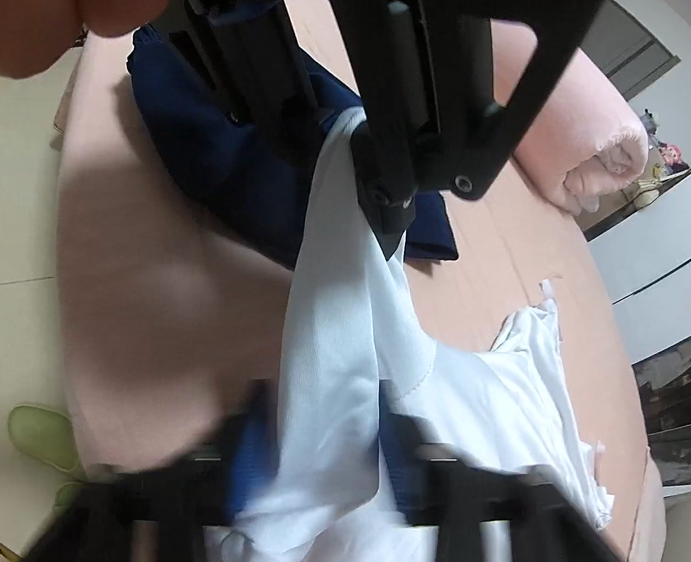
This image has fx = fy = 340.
Pixel column 437, row 382: less than 100 mm from camera?
A. No B. Yes
Answer: A
For pixel column 317, row 51 and pixel column 224, row 196, whose distance to the camera is larger?
A. pixel column 317, row 51 B. pixel column 224, row 196
Answer: A
At what distance from the camera does pixel column 545, row 444 appear?
A. 232 mm B. 344 mm
Answer: A
Can you see whether pixel column 539, row 128 or pixel column 334, row 47 is farther from the camera?
A. pixel column 539, row 128 B. pixel column 334, row 47
Answer: A
